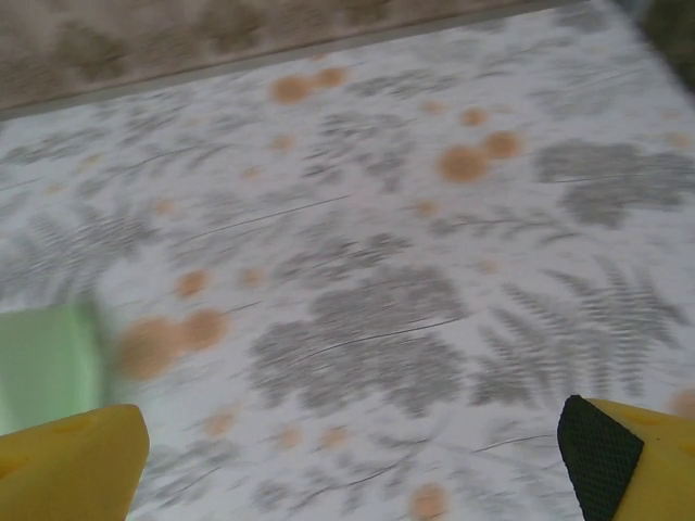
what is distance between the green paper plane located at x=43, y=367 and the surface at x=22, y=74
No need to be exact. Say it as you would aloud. Thirty centimetres.
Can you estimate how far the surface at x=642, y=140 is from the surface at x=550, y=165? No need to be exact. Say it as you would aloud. Eight centimetres.
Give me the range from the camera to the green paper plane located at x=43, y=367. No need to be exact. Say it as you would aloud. Thirty centimetres.
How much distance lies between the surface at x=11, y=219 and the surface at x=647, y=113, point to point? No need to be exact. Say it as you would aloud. Fifty-six centimetres.
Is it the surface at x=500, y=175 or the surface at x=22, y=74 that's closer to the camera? The surface at x=500, y=175.
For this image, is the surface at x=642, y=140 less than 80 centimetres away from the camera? Yes.
